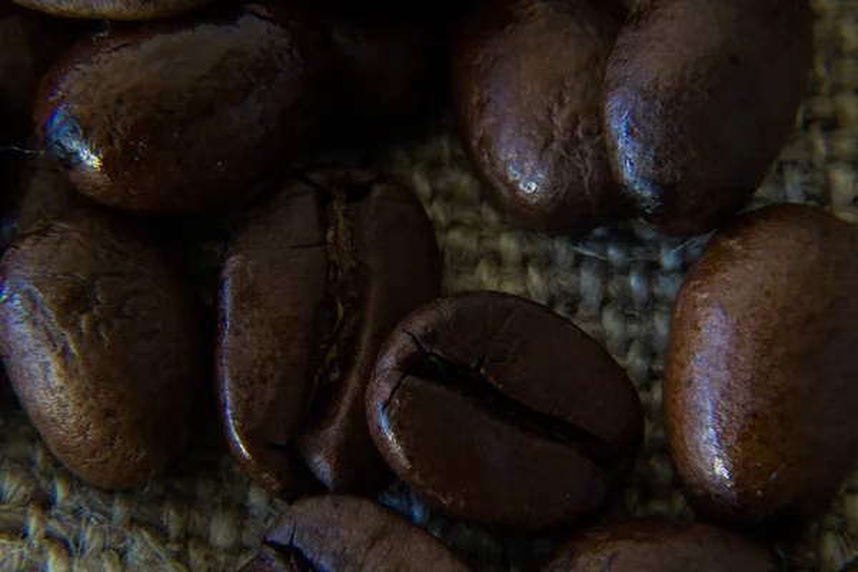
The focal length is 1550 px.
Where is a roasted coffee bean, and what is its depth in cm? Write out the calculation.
Position in the image: (318, 322)
Edges: (278, 494), (355, 173)
Span in pixels = sqrt((355 - 278)^2 + (494 - 173)^2) = 330 px
Real span: about 1.2 cm
Distance from the camera = focal length * real span / span in pixels = 1550 * 1.2 / 330 = 5.6 cm
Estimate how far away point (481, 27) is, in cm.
5.9
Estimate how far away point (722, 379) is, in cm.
5.1
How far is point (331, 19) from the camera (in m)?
0.059
